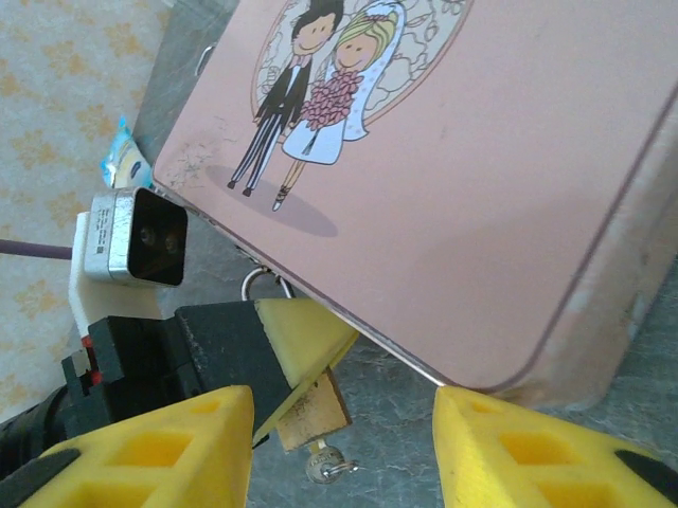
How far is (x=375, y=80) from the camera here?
0.147 m

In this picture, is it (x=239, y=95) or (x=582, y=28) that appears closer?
(x=582, y=28)

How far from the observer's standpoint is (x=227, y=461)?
0.242ft

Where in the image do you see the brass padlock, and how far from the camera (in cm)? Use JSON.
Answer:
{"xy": [309, 415], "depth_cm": 16.6}

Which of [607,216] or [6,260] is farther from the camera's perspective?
[6,260]

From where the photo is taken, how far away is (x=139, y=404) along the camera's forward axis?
0.492ft

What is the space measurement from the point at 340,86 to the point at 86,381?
0.472 ft

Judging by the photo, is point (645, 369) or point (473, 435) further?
point (645, 369)

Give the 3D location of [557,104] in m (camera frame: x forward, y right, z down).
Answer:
(0.102, 0.053, -0.036)

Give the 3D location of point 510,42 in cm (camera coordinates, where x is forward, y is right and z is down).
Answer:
(11.5, 4.7, -5.8)

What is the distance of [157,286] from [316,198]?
0.327 feet

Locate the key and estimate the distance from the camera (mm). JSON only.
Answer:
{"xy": [326, 463], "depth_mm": 167}

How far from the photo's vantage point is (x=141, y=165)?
52.1 cm

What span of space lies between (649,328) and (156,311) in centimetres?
20.9

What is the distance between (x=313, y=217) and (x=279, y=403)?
68 millimetres

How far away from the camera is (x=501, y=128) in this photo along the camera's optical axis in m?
0.110

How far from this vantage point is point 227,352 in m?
0.155

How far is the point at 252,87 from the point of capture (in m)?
0.200

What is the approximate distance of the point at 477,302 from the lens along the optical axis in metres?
0.101
